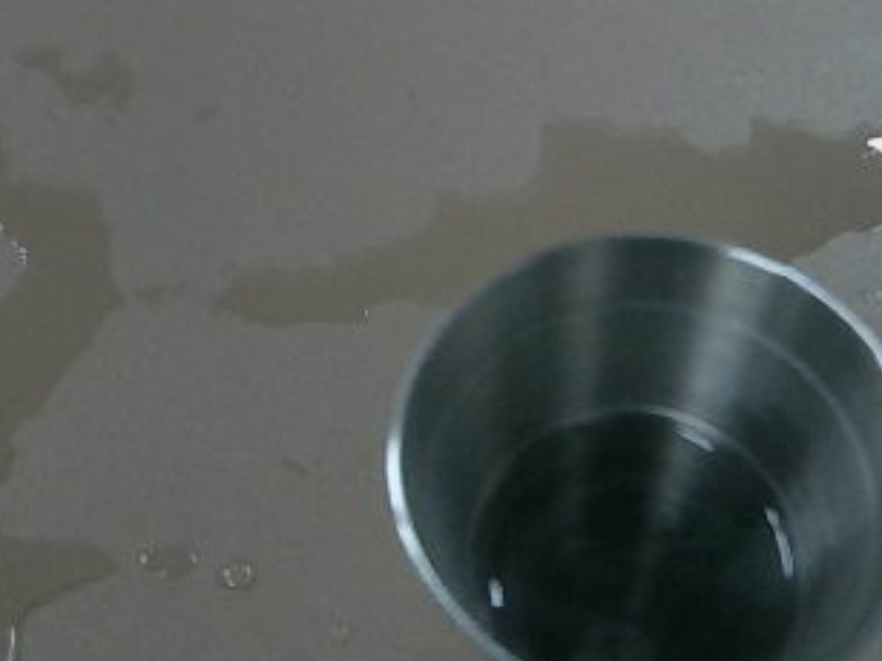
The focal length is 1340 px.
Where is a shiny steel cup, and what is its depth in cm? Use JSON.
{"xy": [659, 452], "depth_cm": 15.2}
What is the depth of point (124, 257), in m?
0.268
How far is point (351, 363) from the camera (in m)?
0.256
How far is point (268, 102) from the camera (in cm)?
30.0
